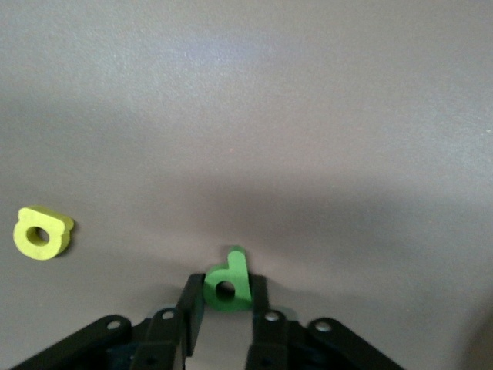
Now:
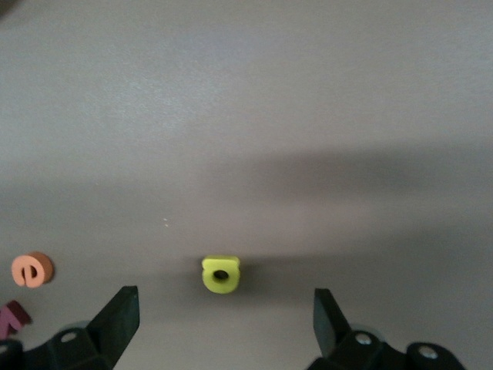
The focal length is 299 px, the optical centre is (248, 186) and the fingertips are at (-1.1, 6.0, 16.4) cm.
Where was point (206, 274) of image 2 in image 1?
[18, 228]
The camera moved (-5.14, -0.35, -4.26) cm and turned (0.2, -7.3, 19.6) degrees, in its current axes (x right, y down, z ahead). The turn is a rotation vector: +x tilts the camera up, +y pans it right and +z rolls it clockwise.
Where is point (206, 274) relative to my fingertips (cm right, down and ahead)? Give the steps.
Match in image 1: (18, 228)
Lens distortion: small
Without the rotation = (18, 228) rotated by (-0.2, 7.3, -19.6) degrees = (97, 289)
Shift in x = 97 - 206 = -109 px
Pixels from centre = 97 - 248 = -151 px
Depth = (focal length · move right - pixels from centre · move ahead) / shift = (299 · (-5.14) - (-151) · (-4.26)) / (-109) = (-1536.86 - 643.26) / (-109) = -2180.12 / (-109) = 20.0 cm
Right of the camera = (x - centre x) · depth / focal length = (206 - 248) · 20.0 / 299 = -2.8 cm
Down from the camera = (y - centre y) · depth / focal length = (274 - 186) · 20.0 / 299 = 5.9 cm
Offset = (right, down, depth) - fingertips = (-2.8, 5.9, 20.0) - (-1.1, 6.0, 16.4) = (-1.7, -0.1, 3.6) cm
Between the fingers? no
